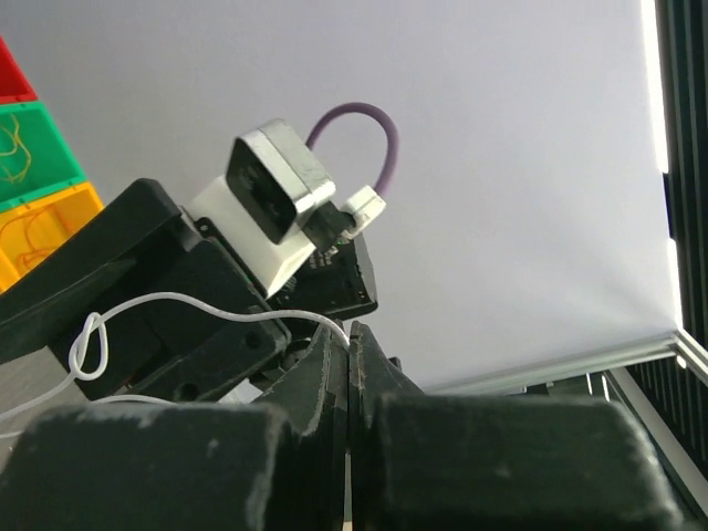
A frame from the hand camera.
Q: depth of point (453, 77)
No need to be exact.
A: Maybe 27 inches.
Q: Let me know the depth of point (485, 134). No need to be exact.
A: Around 28 inches.
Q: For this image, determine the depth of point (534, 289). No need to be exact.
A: I'd estimate 32 inches.
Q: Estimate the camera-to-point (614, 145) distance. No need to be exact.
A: That's 28 inches.
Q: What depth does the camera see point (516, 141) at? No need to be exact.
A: It's 28 inches away.
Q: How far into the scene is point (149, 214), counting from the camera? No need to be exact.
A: Close to 7 inches.
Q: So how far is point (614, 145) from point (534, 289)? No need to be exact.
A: Straight line: 11 inches.
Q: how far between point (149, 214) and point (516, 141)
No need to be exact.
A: Best guess: 26 inches.
